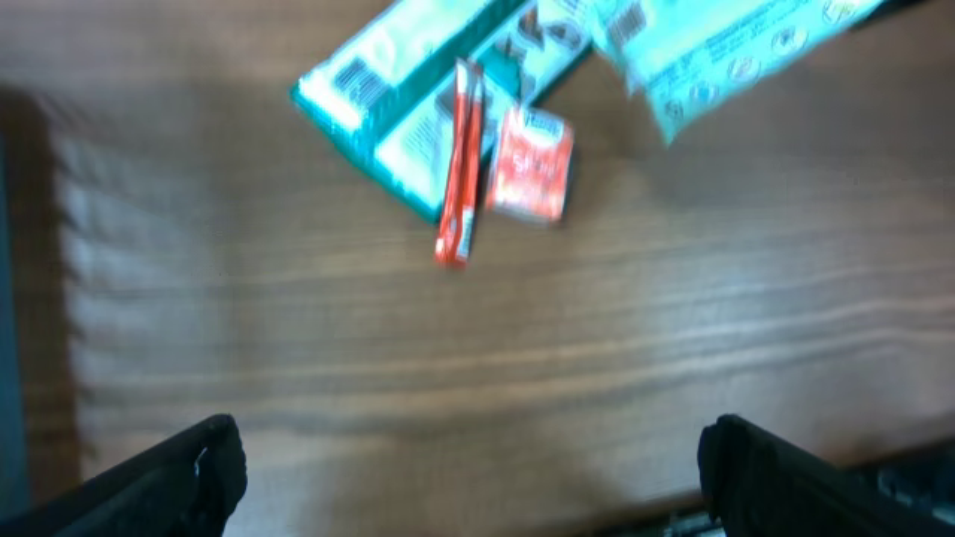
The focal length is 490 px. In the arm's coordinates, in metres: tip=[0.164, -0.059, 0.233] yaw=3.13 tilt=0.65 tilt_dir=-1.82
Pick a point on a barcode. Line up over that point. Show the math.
Barcode: at (360, 82)
Where the gripper would land: (413, 377)
Offset right in the image ≈ -0.046 m
Offset up in the image ≈ 0.207 m
Image right, in the arm's axes = (cos(yaw), sin(yaw)) = (cos(3.13), sin(3.13)) = (-1.000, 0.012)
Image up, in the arm's axes = (-sin(yaw), cos(yaw)) = (-0.012, -1.000)
Move = offset right × image right + offset up × image up = -0.046 × (-1.000, 0.012) + 0.207 × (-0.012, -1.000) = (0.044, -0.208) m
New position = tip + move = (0.164, -0.059) + (0.044, -0.208) = (0.208, -0.267) m
Length of the move = √(0.044² + (-0.208)²) = 0.213 m
Lined up to begin with (within 0.02 m)? 0.213 ≥ 0.02, so no
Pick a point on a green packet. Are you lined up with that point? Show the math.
Green packet: at (694, 49)
Where the gripper would land: (413, 377)
Offset right in the image ≈ 0.121 m
Offset up in the image ≈ 0.161 m
Image right, in the arm's axes = (cos(yaw), sin(yaw)) = (cos(3.13), sin(3.13)) = (-1.000, 0.012)
Image up, in the arm's axes = (-sin(yaw), cos(yaw)) = (-0.012, -1.000)
Move = offset right × image right + offset up × image up = 0.121 × (-1.000, 0.012) + 0.161 × (-0.012, -1.000) = (-0.123, -0.160) m
New position = tip + move = (0.164, -0.059) + (-0.123, -0.160) = (0.041, -0.219) m
Length of the move = √((-0.123)² + (-0.160)²) = 0.202 m
Lined up (within 0.02 m)? 0.202 ≥ 0.02, so no
